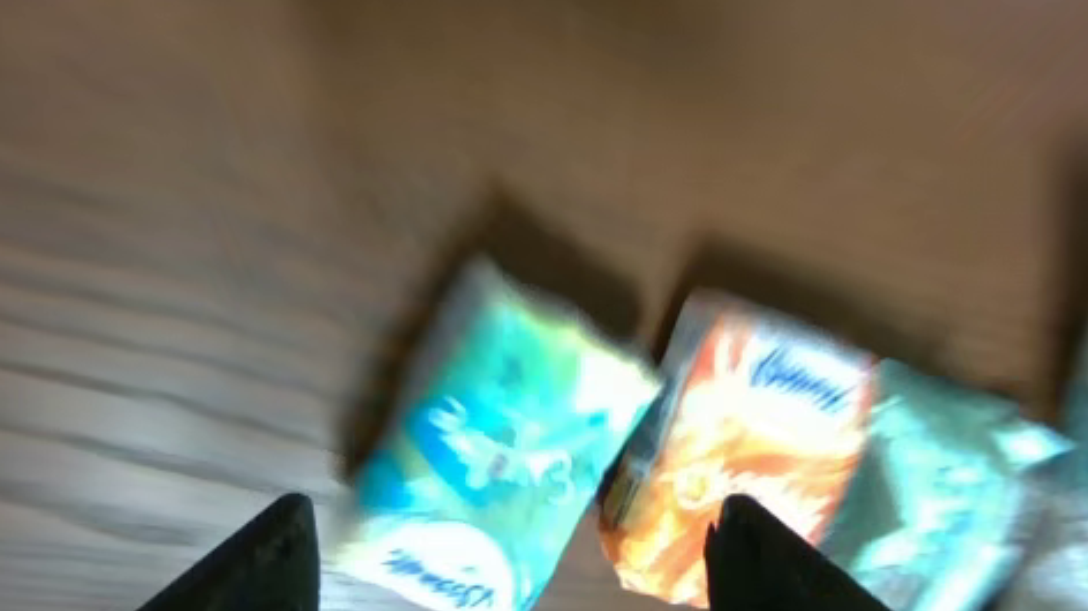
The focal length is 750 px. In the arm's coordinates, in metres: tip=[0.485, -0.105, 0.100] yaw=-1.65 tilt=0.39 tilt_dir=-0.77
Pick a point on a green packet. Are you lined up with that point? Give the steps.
Green packet: at (526, 393)
Going straight down, the gripper lands at: (413, 368)
Gap right in the image ≈ 0.024 m
Gap up in the image ≈ -0.004 m
Image right, in the arm's axes = (cos(yaw), sin(yaw)) = (cos(-1.65), sin(-1.65)) = (-0.079, -0.997)
Image up, in the arm's axes = (-sin(yaw), cos(yaw)) = (0.997, -0.079)
Move = gap right · image right + gap up · image up = 0.024 · (-0.079, -0.997) + (-0.004) · (0.997, -0.079) = (-0.006, -0.024) m
New position = tip + move = (0.485, -0.105) + (-0.006, -0.024) = (0.479, -0.129) m
Distance to move = √((-0.006)² + (-0.024)²) = 0.025 m
Lined up (within 0.02 m)? 0.025 ≥ 0.02, so no
